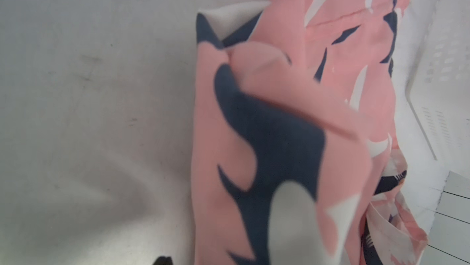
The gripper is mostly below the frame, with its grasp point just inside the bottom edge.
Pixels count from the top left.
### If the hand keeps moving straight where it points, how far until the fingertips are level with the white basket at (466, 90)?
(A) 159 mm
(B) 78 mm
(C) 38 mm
A

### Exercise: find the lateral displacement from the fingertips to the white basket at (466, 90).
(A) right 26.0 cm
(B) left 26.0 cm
A

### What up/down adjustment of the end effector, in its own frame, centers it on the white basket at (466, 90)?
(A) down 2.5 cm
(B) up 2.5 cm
B

